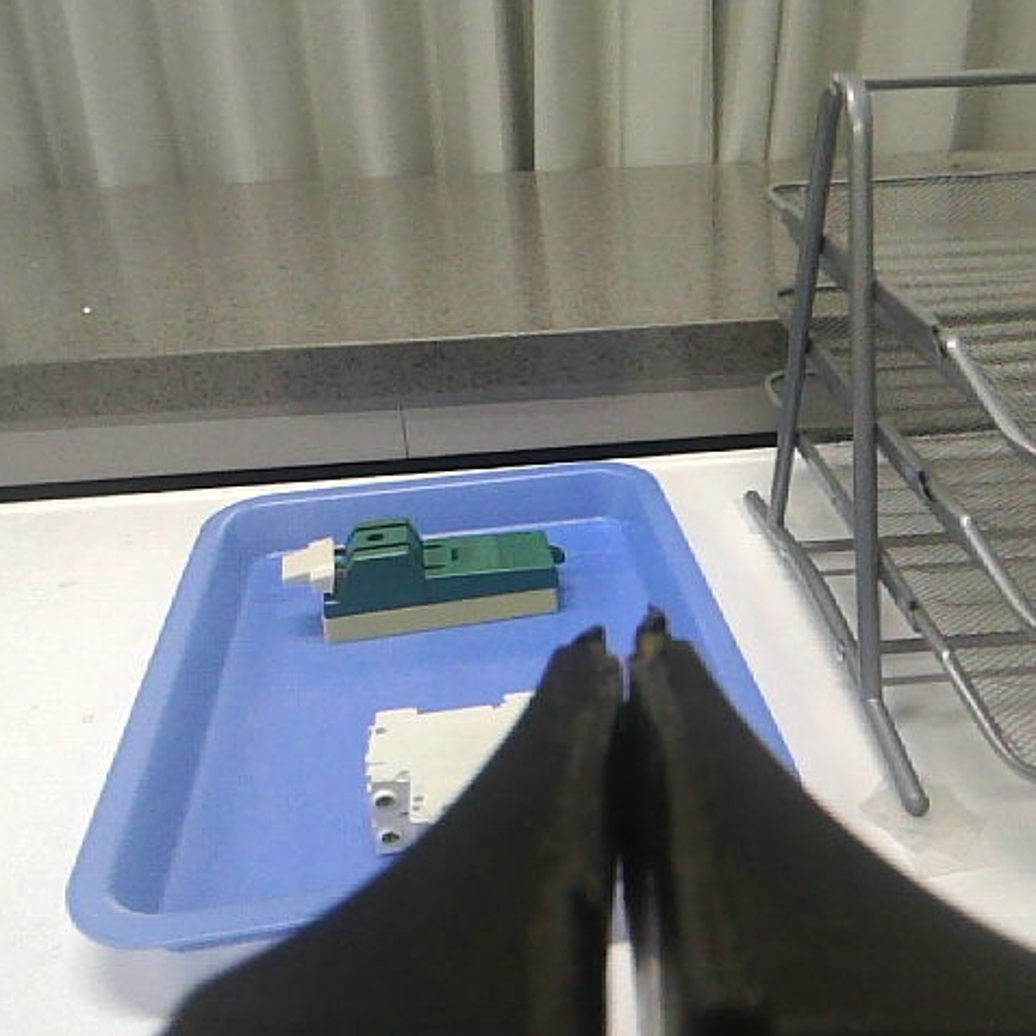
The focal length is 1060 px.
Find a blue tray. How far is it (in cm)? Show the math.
Pixel: (231, 819)
Edge pixels: (112, 766), (700, 573)
Size in the image = sqrt((700 - 112)**2 + (766 - 573)**2) = 619 px
Physical size ~ 27.4 cm
Distance from the camera = focal length * physical size / size in the image = 1060 * 27.4 / 619 = 46.9 cm
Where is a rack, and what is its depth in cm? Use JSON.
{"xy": [1017, 329], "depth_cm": 47.0}
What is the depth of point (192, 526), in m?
0.66
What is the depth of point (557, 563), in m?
0.57
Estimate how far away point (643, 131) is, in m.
1.22
